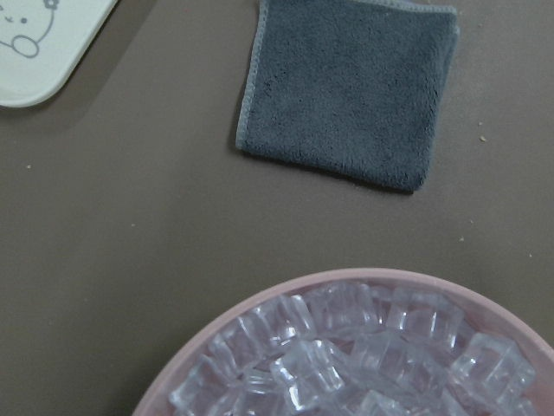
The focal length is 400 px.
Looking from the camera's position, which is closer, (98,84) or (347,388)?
(347,388)

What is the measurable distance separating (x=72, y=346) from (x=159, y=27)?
0.209 meters

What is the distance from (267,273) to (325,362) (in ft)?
0.254

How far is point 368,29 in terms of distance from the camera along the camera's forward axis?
0.260 m

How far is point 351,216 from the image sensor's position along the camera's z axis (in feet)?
0.845

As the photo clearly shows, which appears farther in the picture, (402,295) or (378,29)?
(378,29)

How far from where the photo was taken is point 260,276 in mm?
251

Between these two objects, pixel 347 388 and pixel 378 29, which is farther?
pixel 378 29

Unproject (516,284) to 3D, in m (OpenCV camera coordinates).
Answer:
(0.154, 0.051, 0.259)

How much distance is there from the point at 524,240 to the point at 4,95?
34.4cm

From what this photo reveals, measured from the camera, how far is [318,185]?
0.259 m

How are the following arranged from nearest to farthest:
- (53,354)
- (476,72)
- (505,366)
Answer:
1. (505,366)
2. (53,354)
3. (476,72)

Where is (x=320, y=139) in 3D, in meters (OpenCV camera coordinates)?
(0.026, -0.042, 0.248)

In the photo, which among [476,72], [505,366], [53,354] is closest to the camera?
[505,366]

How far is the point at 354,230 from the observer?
0.257m

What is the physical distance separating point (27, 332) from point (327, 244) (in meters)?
0.191

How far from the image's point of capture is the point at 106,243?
9.80 inches

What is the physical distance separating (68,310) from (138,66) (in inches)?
6.28

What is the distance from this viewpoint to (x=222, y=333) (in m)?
0.170

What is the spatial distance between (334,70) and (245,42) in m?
0.062

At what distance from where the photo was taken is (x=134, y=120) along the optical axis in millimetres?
256

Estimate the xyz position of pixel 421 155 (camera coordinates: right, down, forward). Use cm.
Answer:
(8.8, -3.2, 24.7)

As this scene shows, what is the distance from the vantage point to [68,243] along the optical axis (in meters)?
0.248
